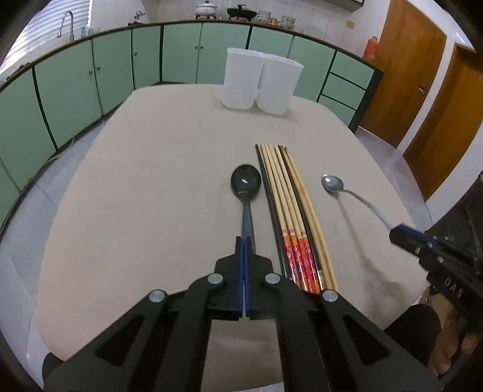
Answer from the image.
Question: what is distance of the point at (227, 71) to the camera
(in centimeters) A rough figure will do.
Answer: It's roughly 29 cm from the lens.

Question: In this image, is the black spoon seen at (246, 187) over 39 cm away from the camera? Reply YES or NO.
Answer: NO.

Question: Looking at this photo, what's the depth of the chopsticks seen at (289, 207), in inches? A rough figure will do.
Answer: Approximately 8 in.

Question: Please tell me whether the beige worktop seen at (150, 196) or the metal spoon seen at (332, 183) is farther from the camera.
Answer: The farther one is the metal spoon.

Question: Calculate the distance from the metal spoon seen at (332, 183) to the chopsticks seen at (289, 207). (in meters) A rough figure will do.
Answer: approx 0.09 m

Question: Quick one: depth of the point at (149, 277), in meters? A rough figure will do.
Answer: Somewhere near 0.14 m.

